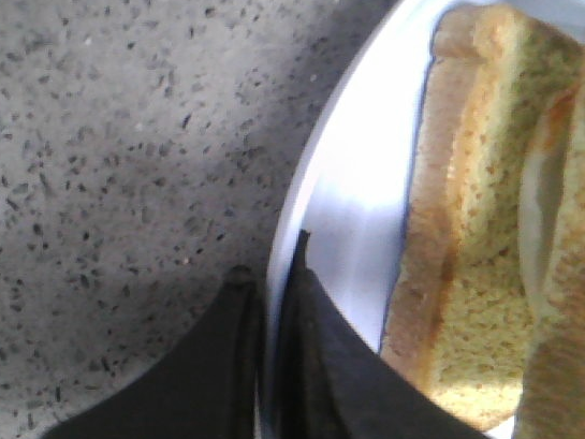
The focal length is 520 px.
(1) What's the depth to the point at (154, 404) (cm)?
Solution: 6.9 centimeters from the camera.
(2) Distance of the point at (315, 415) from the lens (cm)?
Solution: The camera is 7.4 centimeters from the point at (315, 415).
(3) Quick sanity check: the point at (63, 233) more than 8 centimeters out from the camera?
Solution: Yes.
